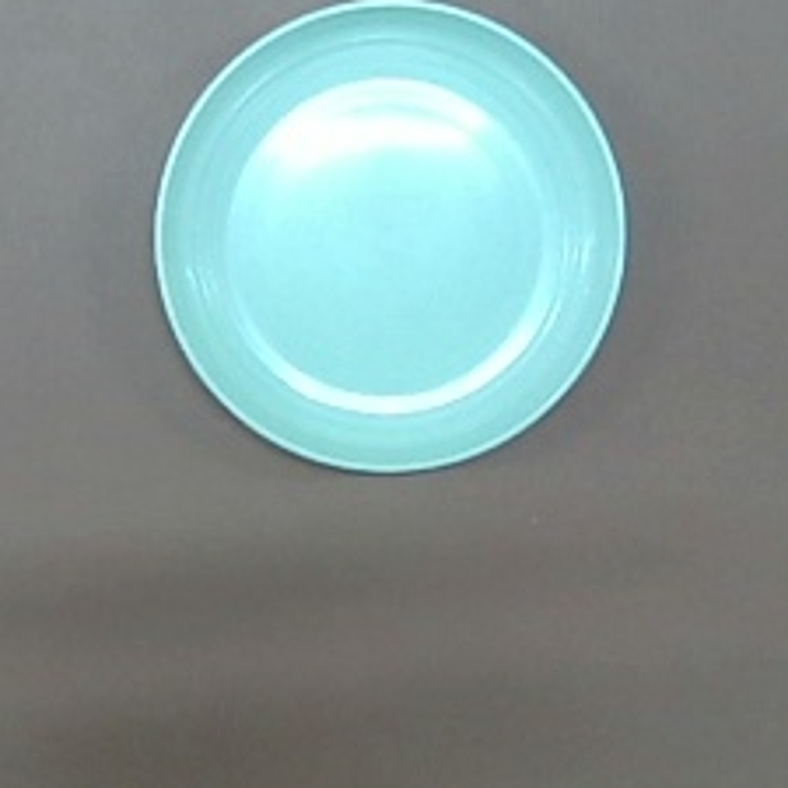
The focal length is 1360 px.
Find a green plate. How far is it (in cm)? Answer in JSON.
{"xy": [394, 190], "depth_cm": 58.8}
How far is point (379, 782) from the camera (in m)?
0.622
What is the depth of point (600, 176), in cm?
57.1
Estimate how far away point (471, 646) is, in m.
0.616
